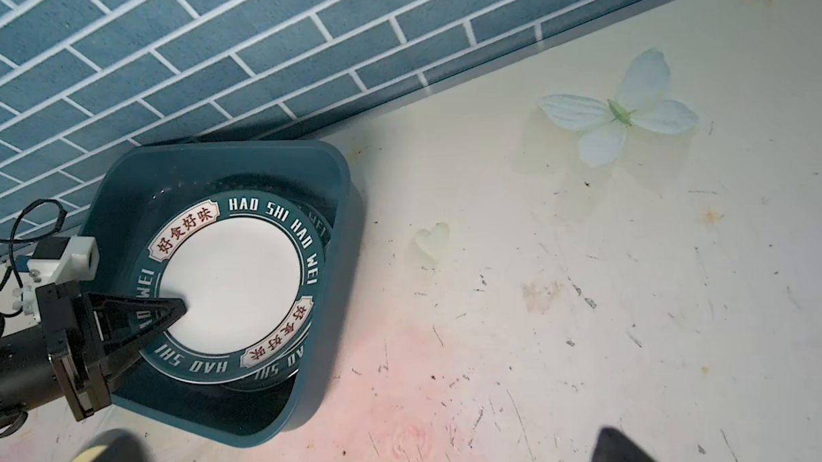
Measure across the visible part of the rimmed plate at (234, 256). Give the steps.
Physical size ≈ 17.0 cm
Opposite edges: (221, 193), (241, 377)
Size in the image = √((241 − 221)² + (377 − 193)²) = 185 px
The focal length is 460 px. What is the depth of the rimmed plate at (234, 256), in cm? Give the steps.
Depth = focal length × physical size ÷ size in the image = 460 × 17.0 ÷ 185 = 42.3 cm
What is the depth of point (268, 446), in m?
0.410
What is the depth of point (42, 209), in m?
0.651
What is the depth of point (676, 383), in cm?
30.4
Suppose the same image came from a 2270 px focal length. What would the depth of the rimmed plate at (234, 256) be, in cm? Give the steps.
Depth = focal length × physical size ÷ size in the image = 2270 × 17.0 ÷ 185 = 208.6 cm
